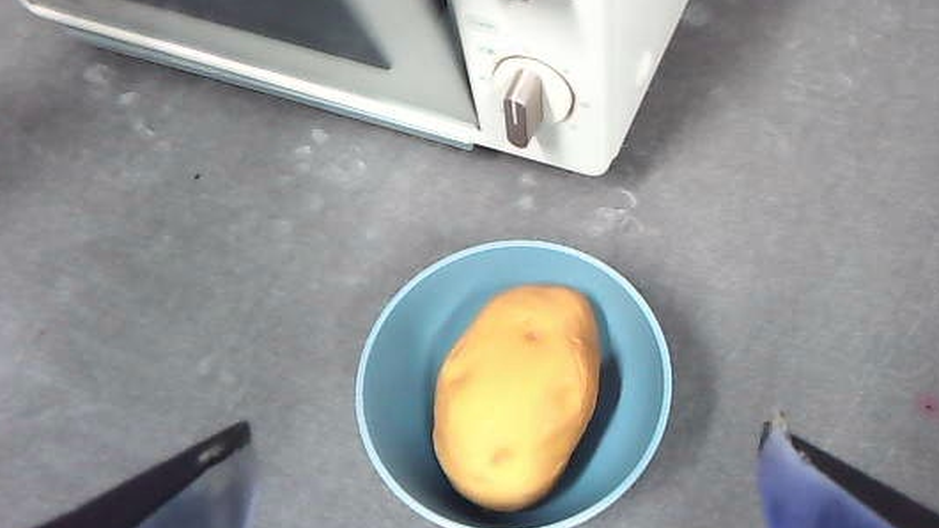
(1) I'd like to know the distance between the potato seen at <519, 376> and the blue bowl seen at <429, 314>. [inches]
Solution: Somewhere around 2.4 inches.
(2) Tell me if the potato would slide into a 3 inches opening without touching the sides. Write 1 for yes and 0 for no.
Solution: 1
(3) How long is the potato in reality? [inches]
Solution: Probably 3.6 inches.
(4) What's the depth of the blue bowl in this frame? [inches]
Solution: It's 13.5 inches away.
